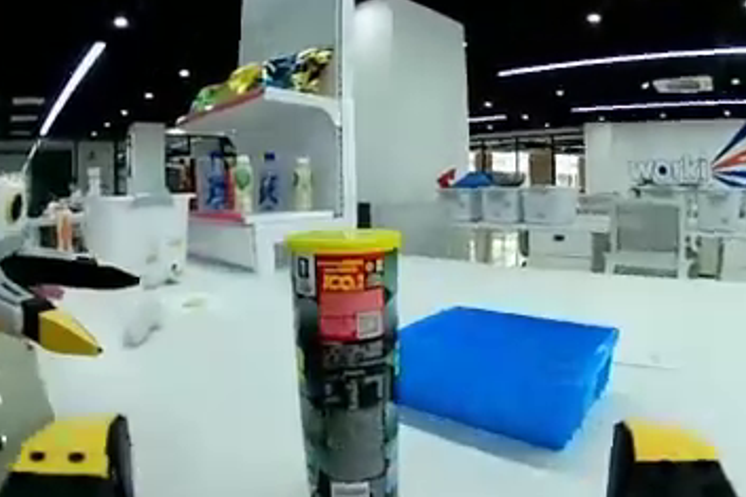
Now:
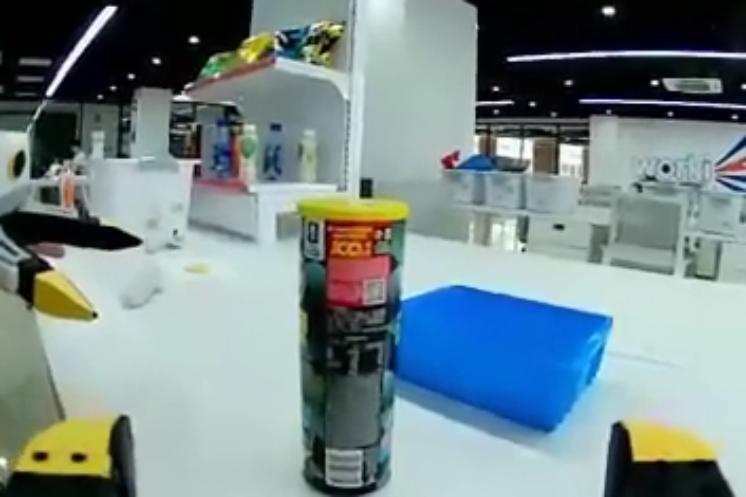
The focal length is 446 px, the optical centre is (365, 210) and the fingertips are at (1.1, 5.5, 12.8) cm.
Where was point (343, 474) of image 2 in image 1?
out of view
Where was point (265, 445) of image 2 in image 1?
[269, 479]
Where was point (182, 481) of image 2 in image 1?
out of view
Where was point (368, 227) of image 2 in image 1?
[359, 260]
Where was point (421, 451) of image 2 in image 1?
[429, 477]
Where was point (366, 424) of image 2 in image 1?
[370, 456]
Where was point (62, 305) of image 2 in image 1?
[67, 342]
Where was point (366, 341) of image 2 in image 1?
[364, 375]
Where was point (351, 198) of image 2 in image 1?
[347, 226]
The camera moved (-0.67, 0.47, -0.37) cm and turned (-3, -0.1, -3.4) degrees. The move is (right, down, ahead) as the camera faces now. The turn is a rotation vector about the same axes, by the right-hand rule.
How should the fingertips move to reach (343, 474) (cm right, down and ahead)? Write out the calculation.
Same point in image 1: out of view, so can't triangulate
Depth by eye ≈ 26.8 cm
Right of the camera ≈ -1.6 cm
Down from the camera ≈ 18.2 cm
Offset = (right, down, depth) - fingertips = (-1.6, 18.2, 26.8) - (1.1, 5.5, 12.8) = (-2.7, 12.7, 14.0) cm
Between the fingers? no
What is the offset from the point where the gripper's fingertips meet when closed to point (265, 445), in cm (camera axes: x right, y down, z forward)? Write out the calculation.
Same point in image 1: (269, 479)
Lens distortion: too large to triangulate
Depth by eye ≈ 33.0 cm
Right of the camera ≈ -8.5 cm
Down from the camera ≈ 19.7 cm
Offset = (right, down, depth) - fingertips = (-8.5, 19.7, 33.0) - (1.1, 5.5, 12.8) = (-9.6, 14.2, 20.2) cm
Between the fingers? no
